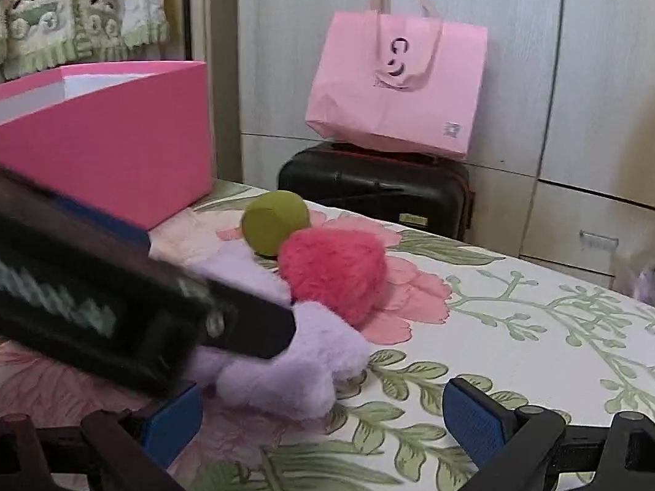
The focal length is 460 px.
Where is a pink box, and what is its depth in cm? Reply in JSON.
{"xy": [118, 138], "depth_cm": 25.3}
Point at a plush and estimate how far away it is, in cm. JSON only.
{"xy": [326, 351], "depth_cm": 17.6}
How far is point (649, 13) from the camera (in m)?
0.601
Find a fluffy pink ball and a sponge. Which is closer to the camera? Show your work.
Fluffy pink ball: pixel (337, 268), depth: about 22.4 cm
Sponge: pixel (279, 213), depth: about 26.4 cm
Depths: 22.4 < 26.4
Closer: fluffy pink ball
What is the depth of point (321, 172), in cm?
80.4
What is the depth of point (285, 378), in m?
0.164
